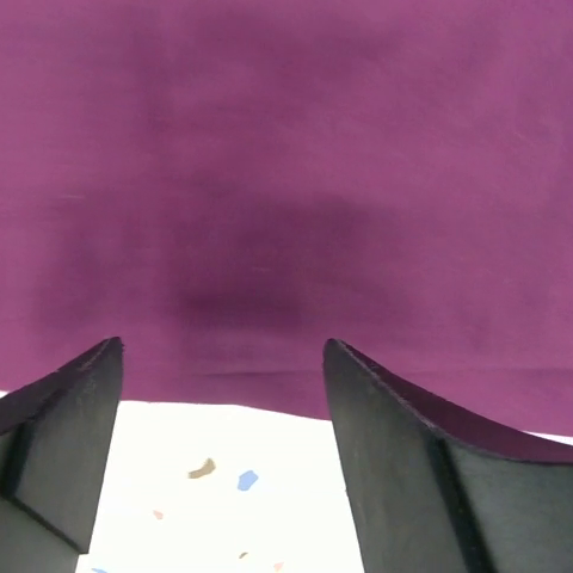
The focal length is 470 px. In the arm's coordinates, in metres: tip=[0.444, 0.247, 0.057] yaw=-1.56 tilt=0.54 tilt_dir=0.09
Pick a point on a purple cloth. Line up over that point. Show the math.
Purple cloth: pixel (223, 184)
Spot straight below the gripper: (228, 308)
Error right in the picture ≈ -0.001 m
Error up in the picture ≈ 0.048 m
Picture right, in the arm's axes = (cos(yaw), sin(yaw)) = (cos(-1.56), sin(-1.56)) = (0.011, -1.000)
Picture up, in the arm's axes = (-sin(yaw), cos(yaw)) = (1.000, 0.011)
Move = error right · picture right + error up · picture up = -0.001 · (0.011, -1.000) + 0.048 · (1.000, 0.011) = (0.048, 0.002) m
Goal = tip + move = (0.444, 0.247) + (0.048, 0.002) = (0.492, 0.249) m
Length of the move = √(0.048² + 0.002²) = 0.048 m
Lined up to begin with (within 0.02 m)? 0.048 ≥ 0.02, so no
